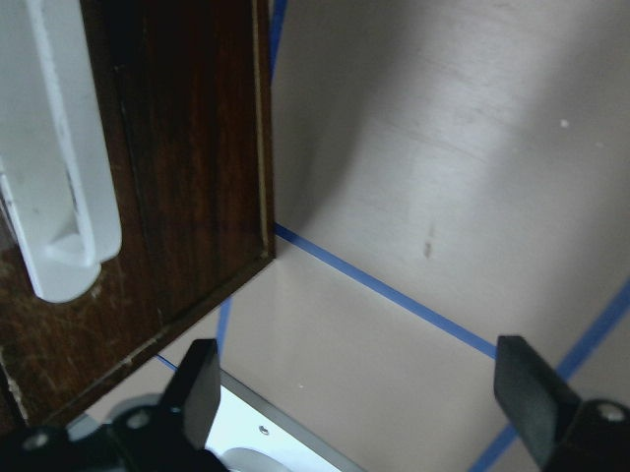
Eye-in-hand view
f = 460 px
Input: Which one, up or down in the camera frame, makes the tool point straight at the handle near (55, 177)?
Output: up
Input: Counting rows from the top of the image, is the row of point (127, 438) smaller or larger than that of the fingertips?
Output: larger
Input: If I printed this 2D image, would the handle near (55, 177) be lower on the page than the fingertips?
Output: no
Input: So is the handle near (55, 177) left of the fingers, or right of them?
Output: left
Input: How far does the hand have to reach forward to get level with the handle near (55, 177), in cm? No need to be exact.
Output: 2
